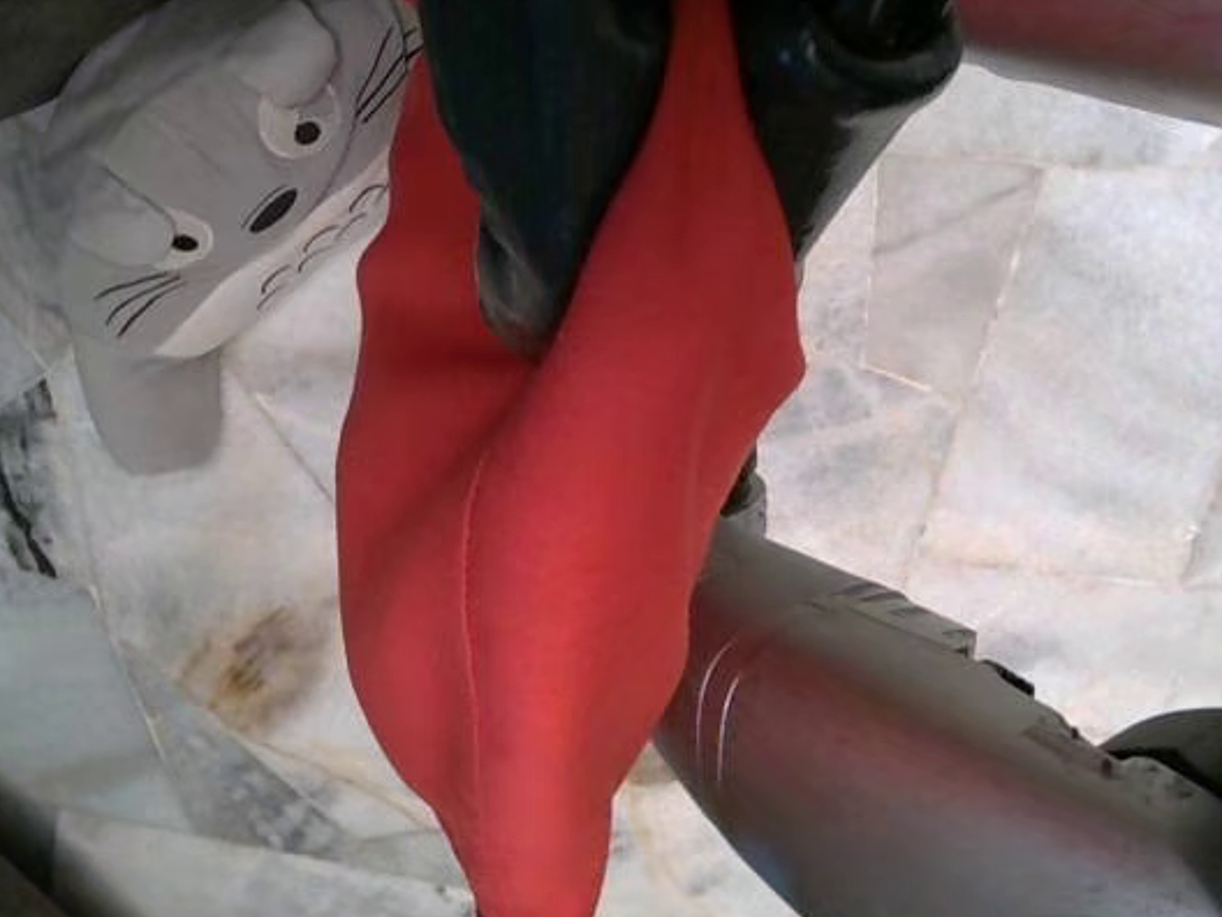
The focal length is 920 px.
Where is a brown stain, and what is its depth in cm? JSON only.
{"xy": [258, 670], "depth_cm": 91.3}
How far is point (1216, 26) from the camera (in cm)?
17.5
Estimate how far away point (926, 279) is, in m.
0.782
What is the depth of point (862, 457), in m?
0.838
